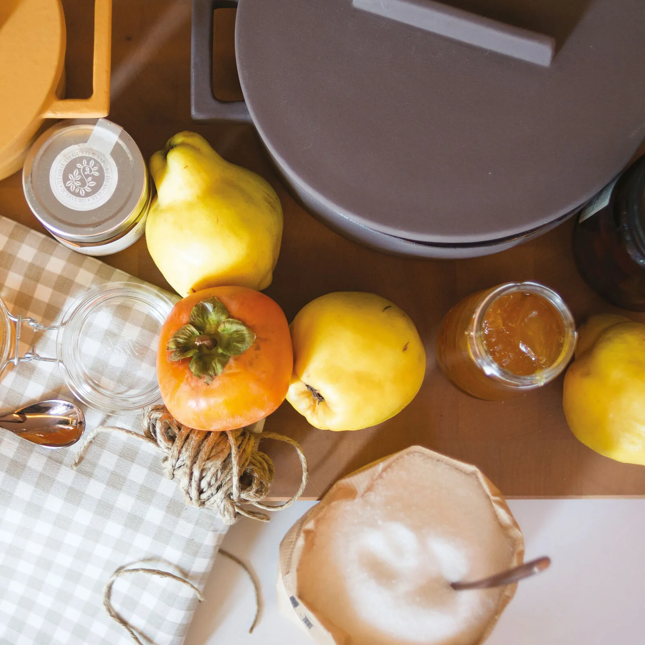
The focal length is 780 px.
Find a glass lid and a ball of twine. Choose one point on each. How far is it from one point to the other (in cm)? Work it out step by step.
Glass lid: pixel (113, 347), depth ≈ 49.5 cm
Ball of twine: pixel (213, 463), depth ≈ 44.6 cm
Offset across the image ≈ 9.5 cm
Depth offset = 49.5 - 44.6 = 4.9 cm
Total distance = √(offset across the image² + depth offset²) = √(9.5² + 4.9²) = 10.7 cm
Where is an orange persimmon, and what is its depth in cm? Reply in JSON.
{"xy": [224, 358], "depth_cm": 40.2}
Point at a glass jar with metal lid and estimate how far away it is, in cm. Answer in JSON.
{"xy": [88, 186], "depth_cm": 45.8}
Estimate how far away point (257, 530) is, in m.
0.565
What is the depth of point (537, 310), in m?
0.456
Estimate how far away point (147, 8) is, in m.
0.496
